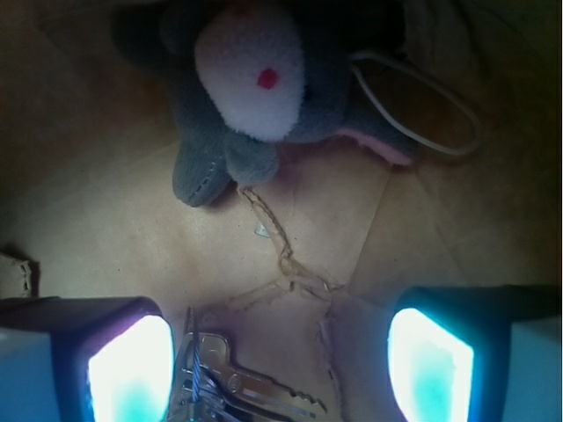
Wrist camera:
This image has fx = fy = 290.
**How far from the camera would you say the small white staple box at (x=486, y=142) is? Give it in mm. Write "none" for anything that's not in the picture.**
none

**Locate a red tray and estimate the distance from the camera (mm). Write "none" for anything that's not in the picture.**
none

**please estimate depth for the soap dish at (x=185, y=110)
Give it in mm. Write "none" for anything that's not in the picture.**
none

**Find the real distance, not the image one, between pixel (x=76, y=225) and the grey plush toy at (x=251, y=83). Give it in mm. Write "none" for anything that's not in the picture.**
90mm.

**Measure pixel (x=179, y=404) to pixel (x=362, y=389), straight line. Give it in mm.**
64mm.

